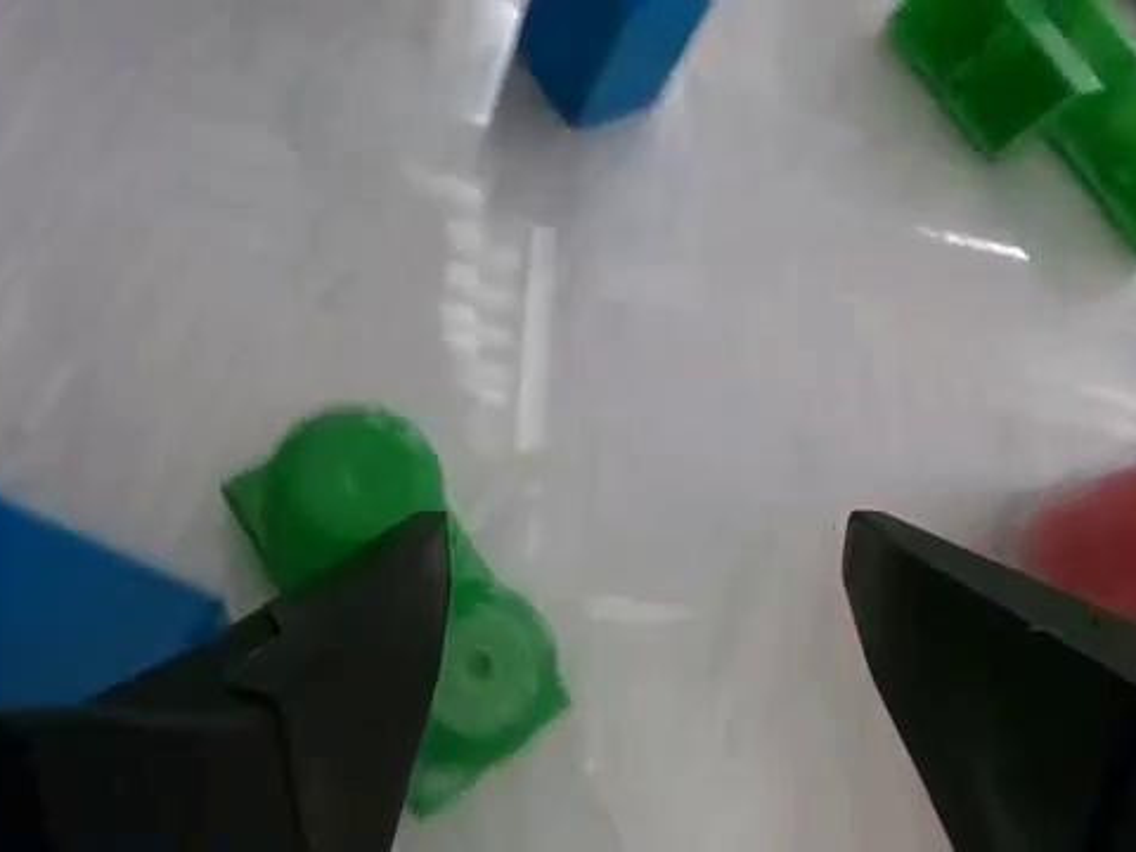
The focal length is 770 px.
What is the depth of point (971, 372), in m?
0.219
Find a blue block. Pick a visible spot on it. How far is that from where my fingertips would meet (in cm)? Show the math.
Where the fingertips would meet: at (640, 557), depth ≈ 10.9 cm
Blue block: at (599, 46), depth ≈ 18.3 cm
Forward = object depth - fingertip depth = 18.3 - 10.9 = 7.4 cm
Right of the fingertips ≈ -0.2 cm
Down from the fingertips ≈ -11.0 cm
Total distance = √(forward² + right² + down²) = √(7.4² + (-0.2)² + (-11.0)²) = 13.3 cm
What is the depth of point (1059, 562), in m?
0.187
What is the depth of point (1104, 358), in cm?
24.1
